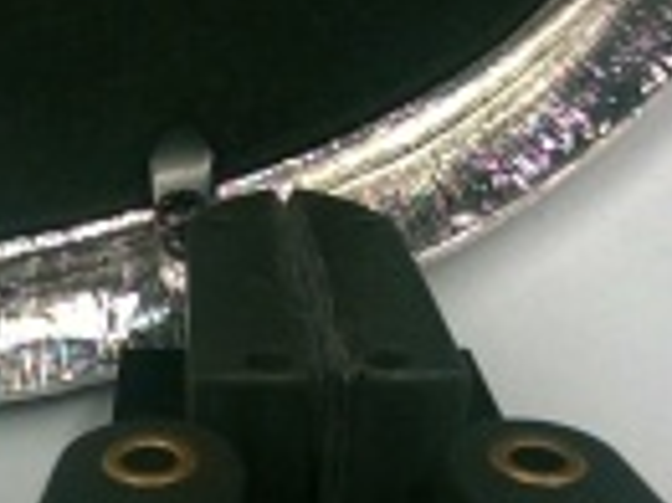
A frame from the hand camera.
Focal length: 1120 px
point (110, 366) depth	3.9 in.
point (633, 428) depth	4.4 in.
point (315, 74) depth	4.7 in.
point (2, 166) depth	4.5 in.
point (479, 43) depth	4.9 in.
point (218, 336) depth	3.2 in.
